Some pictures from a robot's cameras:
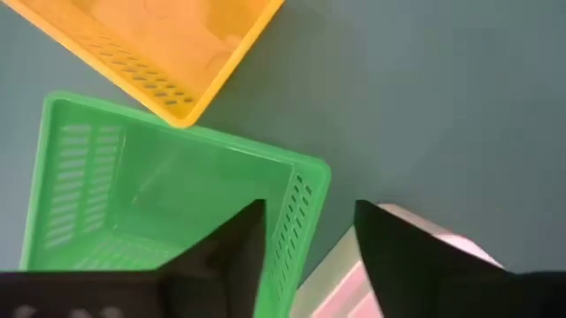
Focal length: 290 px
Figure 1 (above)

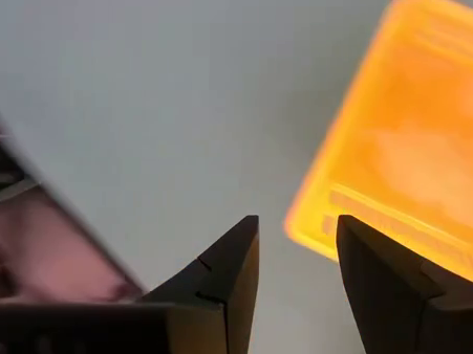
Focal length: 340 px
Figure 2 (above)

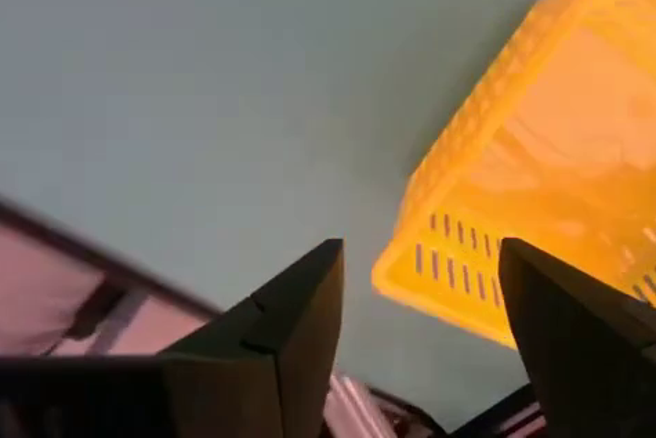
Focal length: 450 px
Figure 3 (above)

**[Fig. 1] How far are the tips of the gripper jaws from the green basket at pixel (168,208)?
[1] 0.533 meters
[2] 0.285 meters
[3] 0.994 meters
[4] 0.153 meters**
4

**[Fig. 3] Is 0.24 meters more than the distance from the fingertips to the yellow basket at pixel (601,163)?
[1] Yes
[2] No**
1

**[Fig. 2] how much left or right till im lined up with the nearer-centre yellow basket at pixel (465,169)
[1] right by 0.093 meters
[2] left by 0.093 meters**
1

